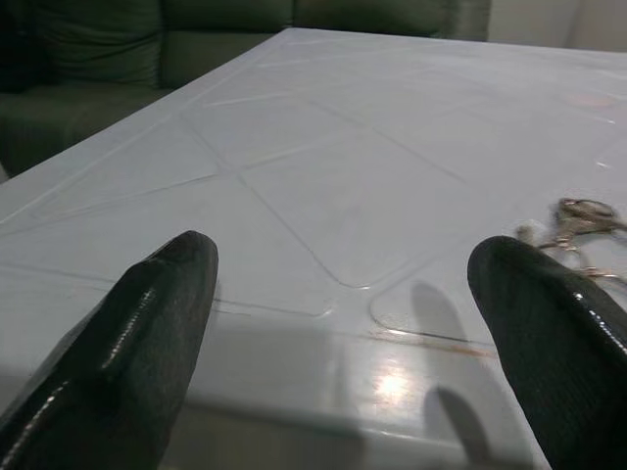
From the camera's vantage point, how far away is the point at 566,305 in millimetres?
68

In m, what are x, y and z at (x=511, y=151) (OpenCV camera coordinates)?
(0.135, -0.053, 0.269)

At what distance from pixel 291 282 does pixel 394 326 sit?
0.039 meters

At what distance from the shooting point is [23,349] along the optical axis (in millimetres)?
112

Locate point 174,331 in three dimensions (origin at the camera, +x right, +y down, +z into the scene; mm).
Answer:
(-25, 19, 73)

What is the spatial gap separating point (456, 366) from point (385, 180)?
123 millimetres

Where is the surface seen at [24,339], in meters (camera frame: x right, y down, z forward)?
(-0.084, 0.032, 0.115)

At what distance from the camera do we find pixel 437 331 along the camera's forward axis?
0.416 feet

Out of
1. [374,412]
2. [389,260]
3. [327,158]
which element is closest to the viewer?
[374,412]

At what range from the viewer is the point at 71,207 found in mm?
180

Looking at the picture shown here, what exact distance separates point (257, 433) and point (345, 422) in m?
0.023

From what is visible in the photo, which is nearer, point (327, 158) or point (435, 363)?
point (435, 363)

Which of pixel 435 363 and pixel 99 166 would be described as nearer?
pixel 435 363

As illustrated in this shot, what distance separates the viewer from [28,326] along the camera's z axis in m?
0.119

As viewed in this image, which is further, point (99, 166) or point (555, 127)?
point (555, 127)

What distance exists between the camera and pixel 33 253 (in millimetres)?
149

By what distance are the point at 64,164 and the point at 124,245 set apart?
0.093 metres

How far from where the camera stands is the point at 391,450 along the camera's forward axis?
97mm

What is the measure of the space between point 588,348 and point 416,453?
0.171 feet

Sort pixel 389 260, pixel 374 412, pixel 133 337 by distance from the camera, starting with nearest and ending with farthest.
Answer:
1. pixel 133 337
2. pixel 374 412
3. pixel 389 260

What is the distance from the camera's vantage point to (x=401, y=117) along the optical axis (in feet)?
1.027

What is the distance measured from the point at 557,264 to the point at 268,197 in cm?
13.9

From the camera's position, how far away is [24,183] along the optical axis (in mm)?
195
